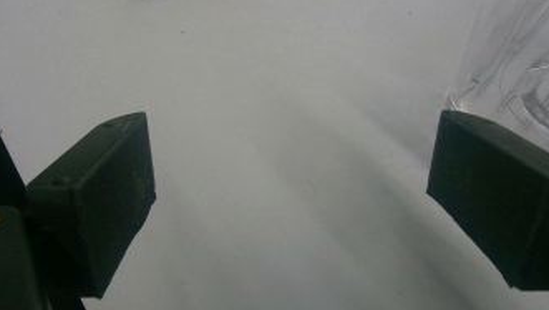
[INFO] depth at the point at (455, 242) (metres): 0.12
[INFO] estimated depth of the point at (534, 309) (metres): 0.11
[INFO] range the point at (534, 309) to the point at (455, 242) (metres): 0.03
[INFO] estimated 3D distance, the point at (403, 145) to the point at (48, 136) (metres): 0.18
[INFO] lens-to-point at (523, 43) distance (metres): 0.14
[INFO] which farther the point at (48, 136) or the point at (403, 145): point at (48, 136)
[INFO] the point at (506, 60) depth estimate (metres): 0.14
